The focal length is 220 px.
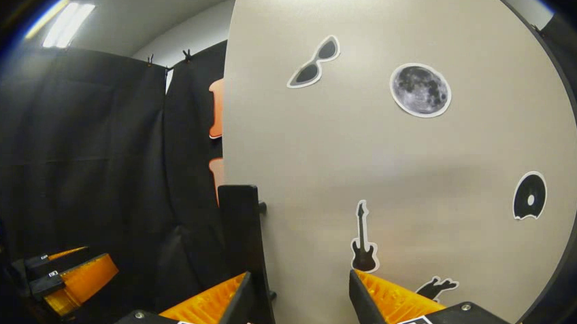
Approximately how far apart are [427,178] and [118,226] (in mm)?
992

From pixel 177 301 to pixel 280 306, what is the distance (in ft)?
3.200

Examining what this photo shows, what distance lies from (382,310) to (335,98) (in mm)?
154

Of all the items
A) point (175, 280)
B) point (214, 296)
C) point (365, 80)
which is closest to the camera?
point (214, 296)

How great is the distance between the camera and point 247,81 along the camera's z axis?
0.178 metres

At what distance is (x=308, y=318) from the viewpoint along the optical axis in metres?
0.151

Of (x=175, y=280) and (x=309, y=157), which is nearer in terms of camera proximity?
(x=309, y=157)

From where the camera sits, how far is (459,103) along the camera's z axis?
111mm

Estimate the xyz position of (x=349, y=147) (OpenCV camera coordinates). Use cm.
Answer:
(4.1, -1.2, 14.3)

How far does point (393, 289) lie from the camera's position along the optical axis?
0.095m

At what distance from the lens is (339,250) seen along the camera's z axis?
0.471ft

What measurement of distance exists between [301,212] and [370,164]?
0.063 metres

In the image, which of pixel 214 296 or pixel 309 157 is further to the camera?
pixel 309 157

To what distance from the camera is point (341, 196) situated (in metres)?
0.144

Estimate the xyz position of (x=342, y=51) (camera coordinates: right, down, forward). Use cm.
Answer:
(4.0, -9.7, 14.5)

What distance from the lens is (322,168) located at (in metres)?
0.151

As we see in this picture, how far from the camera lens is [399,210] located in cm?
12.8

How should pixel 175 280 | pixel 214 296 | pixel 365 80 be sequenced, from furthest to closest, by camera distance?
1. pixel 175 280
2. pixel 365 80
3. pixel 214 296

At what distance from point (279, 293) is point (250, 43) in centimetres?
26.6

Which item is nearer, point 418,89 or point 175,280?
point 418,89

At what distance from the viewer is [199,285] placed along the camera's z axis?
25.54 inches

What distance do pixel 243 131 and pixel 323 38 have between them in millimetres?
112

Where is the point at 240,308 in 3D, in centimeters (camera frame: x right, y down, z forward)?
(-2.9, 9.5, 9.7)
